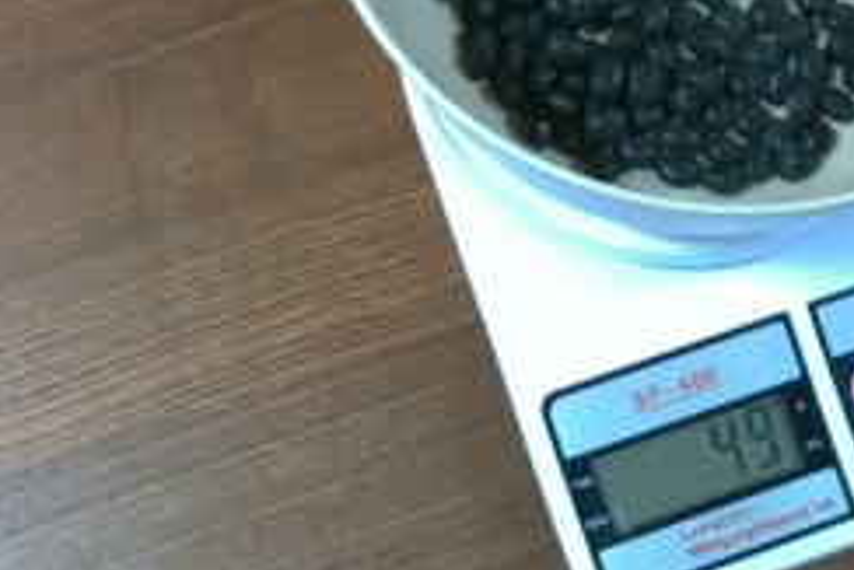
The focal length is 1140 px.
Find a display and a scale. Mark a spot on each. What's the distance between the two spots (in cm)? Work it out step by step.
Display: at (719, 456), depth ~ 29.0 cm
Scale: at (789, 389), depth ~ 29.2 cm
Offset across the image ~ 2.5 cm
Depth offset = 29.2 - 29.0 = 0.2 cm
Total distance = sqrt(offset across the image**2 + depth offset**2) = sqrt(2.5**2 + 0.2**2) = 2.5 cm
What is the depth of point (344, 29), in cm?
32.7
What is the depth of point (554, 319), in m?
0.290
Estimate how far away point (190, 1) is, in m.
0.328
